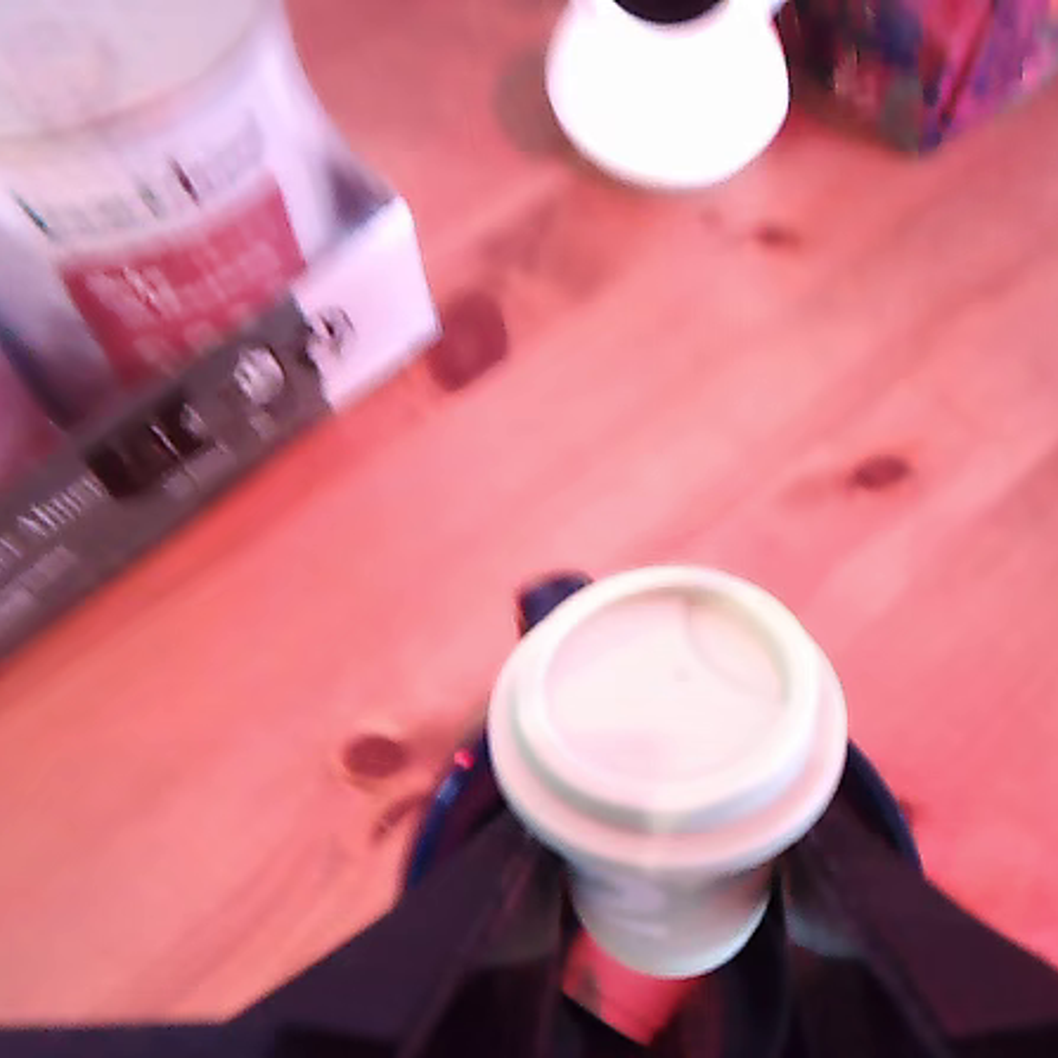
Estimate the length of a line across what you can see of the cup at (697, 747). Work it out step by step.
Actual size ≈ 3.3 cm
Edges: (546, 843), (829, 666)
Size in pixels = √((829 - 546)² + (843 - 666)²) = 334 px
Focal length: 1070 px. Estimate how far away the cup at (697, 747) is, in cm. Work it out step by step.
Distance from the camera = focal length · actual size / size in pixels = 1070 · 3.3 / 334 = 10.6 cm
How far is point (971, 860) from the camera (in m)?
0.265
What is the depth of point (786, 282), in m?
0.357
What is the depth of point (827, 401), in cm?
33.3
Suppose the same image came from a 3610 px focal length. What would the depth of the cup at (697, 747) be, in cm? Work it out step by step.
Distance from the camera = focal length · actual size / size in pixels = 3610 · 3.3 / 334 = 35.7 cm
